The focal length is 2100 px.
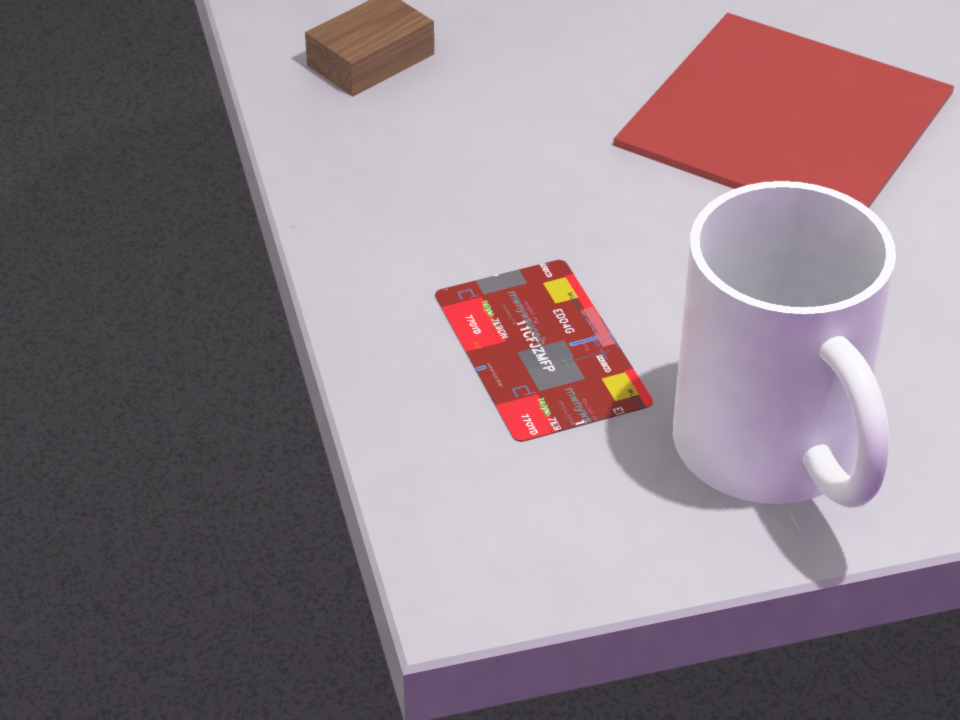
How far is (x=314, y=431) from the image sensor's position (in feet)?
5.880

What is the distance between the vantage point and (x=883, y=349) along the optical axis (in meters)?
0.777

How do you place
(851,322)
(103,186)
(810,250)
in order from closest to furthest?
(851,322), (810,250), (103,186)

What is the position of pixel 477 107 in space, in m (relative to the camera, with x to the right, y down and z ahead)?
(-0.001, -0.106, 0.885)

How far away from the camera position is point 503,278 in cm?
80.4

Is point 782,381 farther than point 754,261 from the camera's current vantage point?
No

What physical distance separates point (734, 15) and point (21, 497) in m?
0.982

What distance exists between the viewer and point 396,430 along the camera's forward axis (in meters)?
0.746

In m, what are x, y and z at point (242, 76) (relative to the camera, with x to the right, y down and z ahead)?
(-0.102, -0.122, 0.900)

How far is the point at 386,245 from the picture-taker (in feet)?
2.688

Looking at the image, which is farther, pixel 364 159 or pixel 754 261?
pixel 364 159

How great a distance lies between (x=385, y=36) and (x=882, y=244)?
0.935 ft

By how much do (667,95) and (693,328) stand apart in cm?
21.6

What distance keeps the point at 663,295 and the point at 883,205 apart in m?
0.106

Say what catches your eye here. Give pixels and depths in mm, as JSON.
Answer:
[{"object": "card", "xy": [542, 350], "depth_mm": 775}, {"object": "tile", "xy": [784, 113], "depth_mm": 876}]

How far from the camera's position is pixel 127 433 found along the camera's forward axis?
5.873 ft

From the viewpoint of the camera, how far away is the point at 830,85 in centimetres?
89.0

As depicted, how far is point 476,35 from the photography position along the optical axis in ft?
3.028
